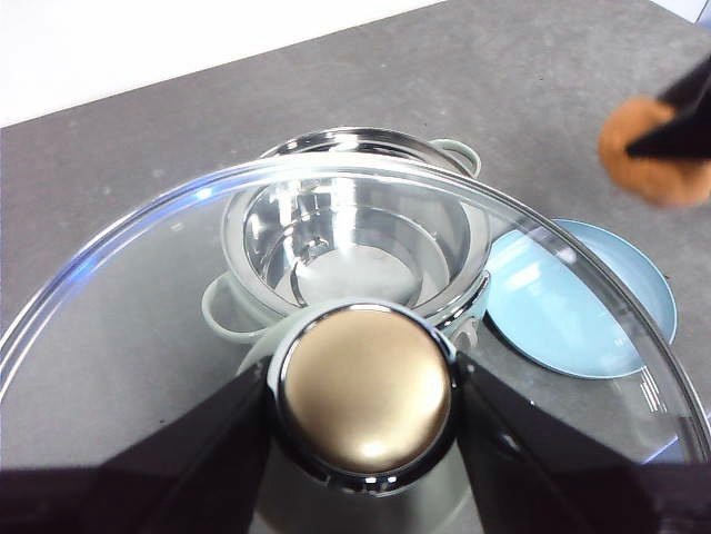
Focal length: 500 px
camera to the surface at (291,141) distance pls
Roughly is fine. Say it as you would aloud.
Five hundred seven millimetres.

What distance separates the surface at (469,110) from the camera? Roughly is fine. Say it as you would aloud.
Seven hundred fifty-four millimetres.

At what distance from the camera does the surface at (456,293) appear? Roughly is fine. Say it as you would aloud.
Four hundred nine millimetres.

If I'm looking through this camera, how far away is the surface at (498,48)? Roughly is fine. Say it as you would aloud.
Eight hundred fifty-seven millimetres.

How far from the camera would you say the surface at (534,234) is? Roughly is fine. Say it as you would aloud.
One hundred eighty-eight millimetres.

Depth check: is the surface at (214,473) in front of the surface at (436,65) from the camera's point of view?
Yep.

